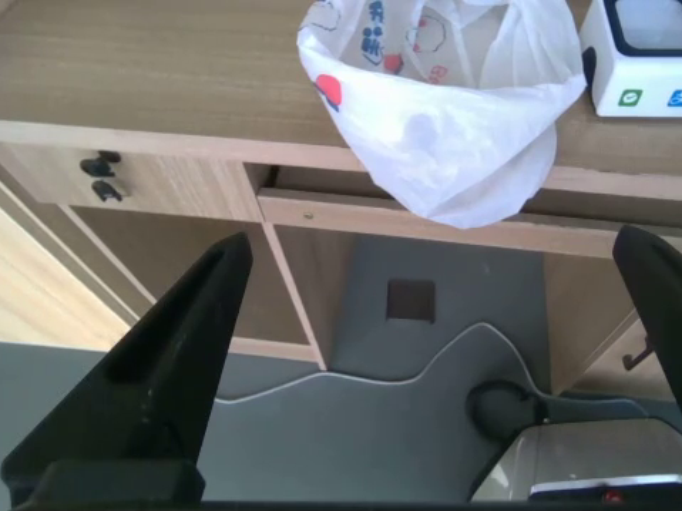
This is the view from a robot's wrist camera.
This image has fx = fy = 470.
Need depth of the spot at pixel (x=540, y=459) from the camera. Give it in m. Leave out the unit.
0.70
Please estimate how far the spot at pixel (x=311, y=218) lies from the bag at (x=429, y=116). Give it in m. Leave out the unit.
0.25
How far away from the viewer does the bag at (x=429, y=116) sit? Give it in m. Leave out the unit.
0.34
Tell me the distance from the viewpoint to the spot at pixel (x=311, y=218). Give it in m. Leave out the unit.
0.55
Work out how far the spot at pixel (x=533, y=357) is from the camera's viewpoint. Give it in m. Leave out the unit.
1.00
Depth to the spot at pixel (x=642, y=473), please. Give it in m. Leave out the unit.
0.67
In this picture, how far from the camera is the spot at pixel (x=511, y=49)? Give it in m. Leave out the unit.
0.48
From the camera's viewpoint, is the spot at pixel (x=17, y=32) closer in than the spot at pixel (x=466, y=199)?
nope
